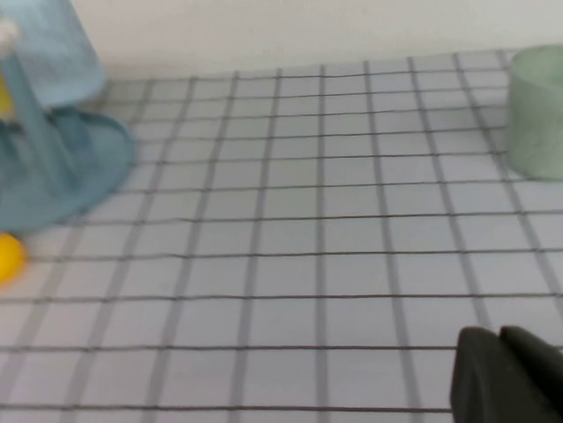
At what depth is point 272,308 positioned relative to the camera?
0.33 metres

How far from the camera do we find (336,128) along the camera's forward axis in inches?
18.63

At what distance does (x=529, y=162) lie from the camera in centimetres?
39.5

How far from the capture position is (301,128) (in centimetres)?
47.7

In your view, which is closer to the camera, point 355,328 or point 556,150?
point 355,328

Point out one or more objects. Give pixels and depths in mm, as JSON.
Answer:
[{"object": "pale green container", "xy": [537, 112], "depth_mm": 365}]

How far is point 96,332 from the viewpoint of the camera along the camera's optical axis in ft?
1.07

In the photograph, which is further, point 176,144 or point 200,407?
point 176,144

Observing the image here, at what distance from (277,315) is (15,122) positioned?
13.07 inches

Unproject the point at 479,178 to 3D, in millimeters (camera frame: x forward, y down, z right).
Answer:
(406, -25, 148)

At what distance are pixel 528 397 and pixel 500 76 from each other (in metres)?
0.49

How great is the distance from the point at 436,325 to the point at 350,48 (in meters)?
0.34

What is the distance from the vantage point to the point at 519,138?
390mm

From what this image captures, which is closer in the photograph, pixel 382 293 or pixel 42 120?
pixel 382 293

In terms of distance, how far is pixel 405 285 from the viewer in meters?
0.33

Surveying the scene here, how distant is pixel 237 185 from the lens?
1.382 feet

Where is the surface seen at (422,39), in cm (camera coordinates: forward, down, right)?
(55.1, -17.5, 14.3)

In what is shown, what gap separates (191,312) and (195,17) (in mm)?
328
